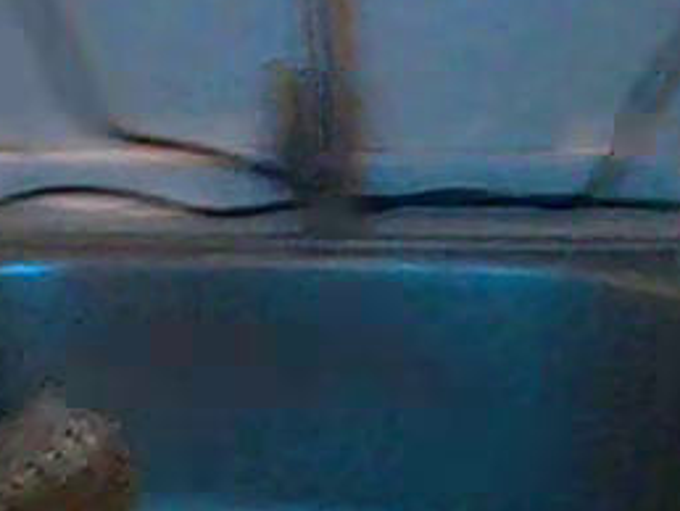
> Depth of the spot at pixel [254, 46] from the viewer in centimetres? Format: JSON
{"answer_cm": 60}
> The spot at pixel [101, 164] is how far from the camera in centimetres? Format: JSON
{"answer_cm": 65}
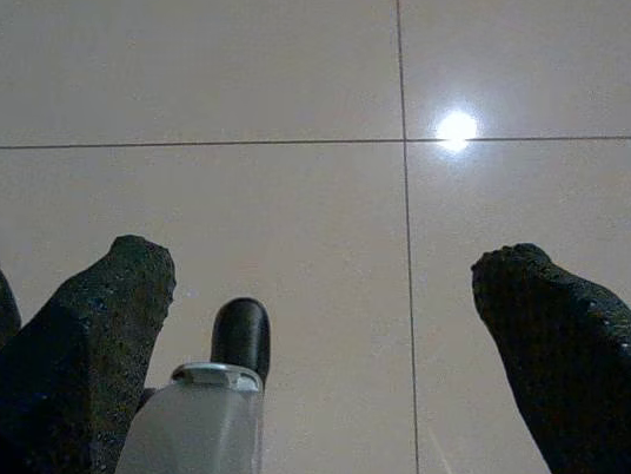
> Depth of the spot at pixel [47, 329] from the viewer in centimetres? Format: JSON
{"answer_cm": 6}
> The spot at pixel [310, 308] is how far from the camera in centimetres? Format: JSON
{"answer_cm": 64}
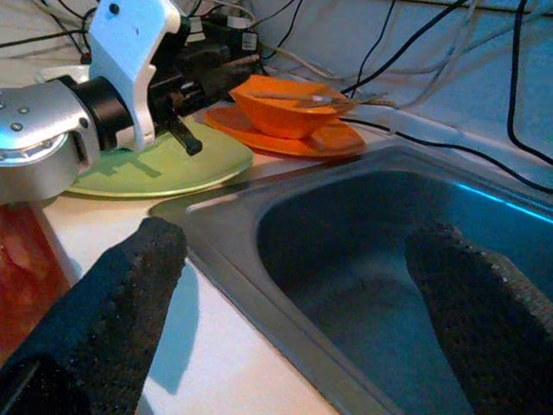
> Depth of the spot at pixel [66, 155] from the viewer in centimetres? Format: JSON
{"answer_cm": 20}
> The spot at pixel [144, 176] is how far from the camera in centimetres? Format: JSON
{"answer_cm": 31}
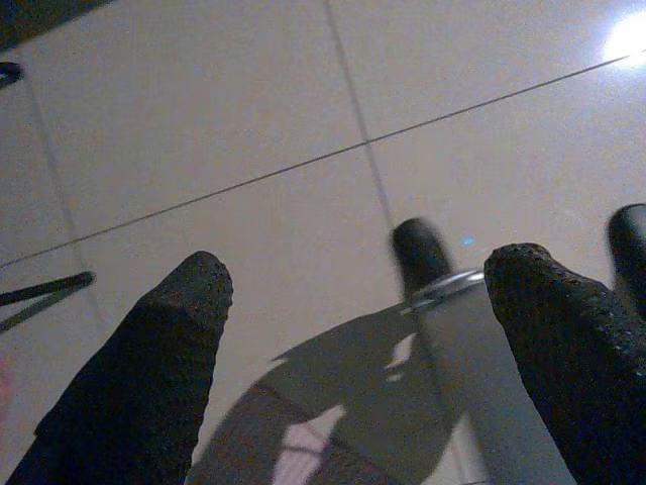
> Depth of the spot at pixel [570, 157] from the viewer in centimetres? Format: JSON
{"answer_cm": 58}
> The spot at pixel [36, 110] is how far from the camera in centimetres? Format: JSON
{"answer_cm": 79}
